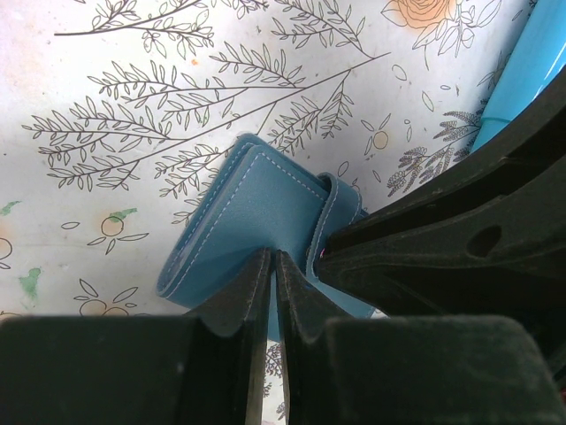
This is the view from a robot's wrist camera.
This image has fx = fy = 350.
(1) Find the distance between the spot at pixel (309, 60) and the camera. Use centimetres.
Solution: 15.1 cm.
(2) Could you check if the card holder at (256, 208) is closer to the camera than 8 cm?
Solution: No.
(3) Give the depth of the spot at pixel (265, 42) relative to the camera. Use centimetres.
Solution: 14.2 cm.
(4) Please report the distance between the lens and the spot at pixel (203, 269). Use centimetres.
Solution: 13.9 cm.
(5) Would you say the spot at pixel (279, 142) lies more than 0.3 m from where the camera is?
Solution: No.
